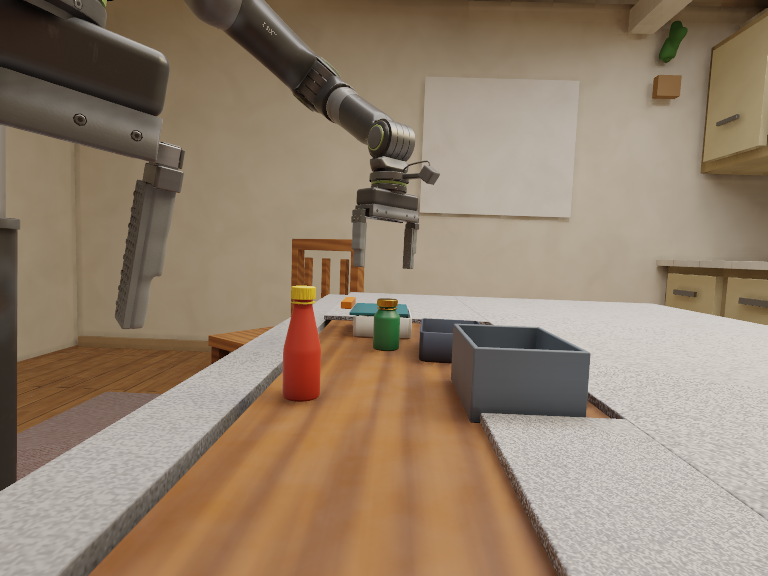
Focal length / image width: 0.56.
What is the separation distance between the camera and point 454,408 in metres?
0.501

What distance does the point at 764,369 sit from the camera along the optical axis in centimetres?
69.7

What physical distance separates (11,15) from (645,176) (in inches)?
167.42

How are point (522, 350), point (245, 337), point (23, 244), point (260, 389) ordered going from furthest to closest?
point (23, 244) → point (245, 337) → point (260, 389) → point (522, 350)

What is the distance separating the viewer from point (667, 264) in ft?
11.587

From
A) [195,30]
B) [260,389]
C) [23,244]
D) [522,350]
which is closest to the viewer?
[522,350]

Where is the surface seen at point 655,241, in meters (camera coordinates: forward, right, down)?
(3.676, 2.273, -0.389)

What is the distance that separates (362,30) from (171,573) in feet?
13.326

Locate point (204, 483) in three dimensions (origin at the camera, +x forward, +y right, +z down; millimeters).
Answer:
(323, -132, 144)

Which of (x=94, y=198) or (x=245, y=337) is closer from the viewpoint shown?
(x=245, y=337)

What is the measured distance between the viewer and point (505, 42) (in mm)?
3584

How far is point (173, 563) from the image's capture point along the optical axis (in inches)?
9.45

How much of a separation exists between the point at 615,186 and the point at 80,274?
4.621 m

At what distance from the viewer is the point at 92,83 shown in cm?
17.8

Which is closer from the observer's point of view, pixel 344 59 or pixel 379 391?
pixel 379 391

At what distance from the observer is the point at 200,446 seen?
0.411m

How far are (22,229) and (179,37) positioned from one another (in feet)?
6.411

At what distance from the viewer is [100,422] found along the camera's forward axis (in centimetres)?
218.3

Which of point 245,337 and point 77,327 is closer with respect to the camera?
point 245,337

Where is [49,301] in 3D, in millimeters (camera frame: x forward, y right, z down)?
(3527, -2686, 108)

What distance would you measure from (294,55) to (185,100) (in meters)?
3.419

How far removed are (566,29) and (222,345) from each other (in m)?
3.595

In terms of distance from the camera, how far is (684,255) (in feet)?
12.070
